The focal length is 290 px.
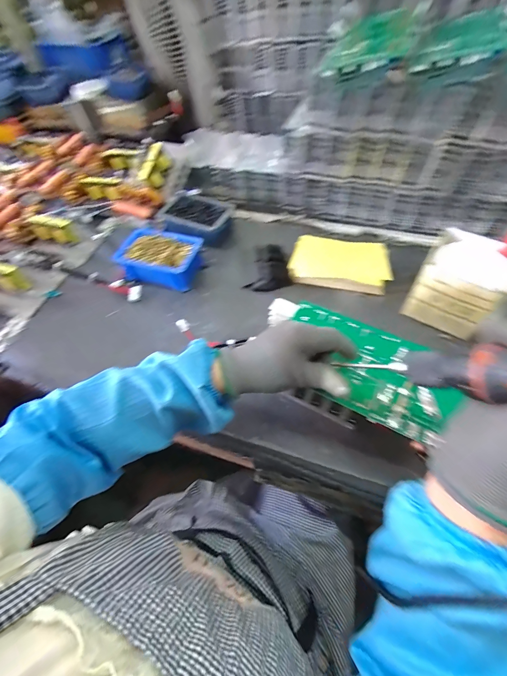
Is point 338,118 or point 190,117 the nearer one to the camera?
point 338,118

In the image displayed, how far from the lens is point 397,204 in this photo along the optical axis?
0.617 metres

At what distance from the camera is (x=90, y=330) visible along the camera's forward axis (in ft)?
1.753

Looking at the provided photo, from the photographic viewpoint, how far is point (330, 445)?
0.396 m

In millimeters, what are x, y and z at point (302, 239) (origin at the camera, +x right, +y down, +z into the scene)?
(99, -197, 587)

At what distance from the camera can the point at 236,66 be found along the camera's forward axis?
2.763 feet

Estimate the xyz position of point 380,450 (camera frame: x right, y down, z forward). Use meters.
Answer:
(0.163, 0.145, 0.375)

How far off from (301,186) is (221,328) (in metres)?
0.391

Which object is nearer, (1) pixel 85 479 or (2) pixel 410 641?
(2) pixel 410 641

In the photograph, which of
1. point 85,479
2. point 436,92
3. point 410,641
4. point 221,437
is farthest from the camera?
point 436,92

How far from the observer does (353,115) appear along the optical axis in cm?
52.1

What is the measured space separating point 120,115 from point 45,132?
0.254 metres

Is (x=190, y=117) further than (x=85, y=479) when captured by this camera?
Yes

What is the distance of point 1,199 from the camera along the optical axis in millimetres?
663

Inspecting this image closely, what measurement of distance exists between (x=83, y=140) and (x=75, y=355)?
653 millimetres

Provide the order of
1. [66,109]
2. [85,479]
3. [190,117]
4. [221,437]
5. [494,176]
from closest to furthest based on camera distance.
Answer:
[85,479] < [221,437] < [494,176] < [66,109] < [190,117]

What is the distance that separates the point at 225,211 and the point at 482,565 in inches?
24.90

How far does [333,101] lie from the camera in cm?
51.5

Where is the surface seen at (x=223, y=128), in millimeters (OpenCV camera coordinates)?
(-98, -682, 948)

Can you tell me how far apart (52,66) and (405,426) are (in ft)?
4.388

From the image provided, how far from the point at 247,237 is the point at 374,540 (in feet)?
1.870

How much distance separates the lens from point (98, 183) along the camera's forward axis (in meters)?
0.706

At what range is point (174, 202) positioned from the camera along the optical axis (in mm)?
641
